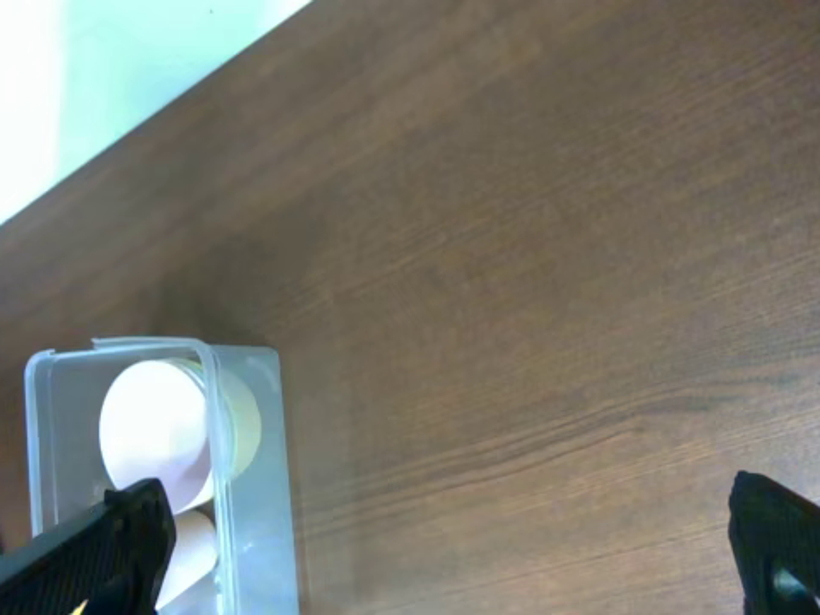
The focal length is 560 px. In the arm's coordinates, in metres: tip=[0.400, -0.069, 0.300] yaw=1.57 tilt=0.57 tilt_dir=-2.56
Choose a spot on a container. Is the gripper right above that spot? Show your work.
Container: at (250, 583)
Spot straight below the gripper: (586, 374)
Gap right in the image ~ -0.237 m
Gap up in the image ~ -0.160 m
Image right, in the arm's axes = (cos(yaw), sin(yaw)) = (cos(1.57), sin(1.57)) = (0.001, 1.000)
Image up, in the arm's axes = (-sin(yaw), cos(yaw)) = (-1.000, 0.001)
Move = gap right * image right + gap up * image up = -0.237 * (0.001, 1.000) + (-0.160) * (-1.000, 0.001) = (0.160, -0.237) m
Target = tip + move = (0.400, -0.069) + (0.160, -0.237) = (0.560, -0.306) m
Distance to move = sqrt(0.160**2 + (-0.237)**2) = 0.286 m
Lined up (within 0.02 m)? 0.286 >= 0.02, so no
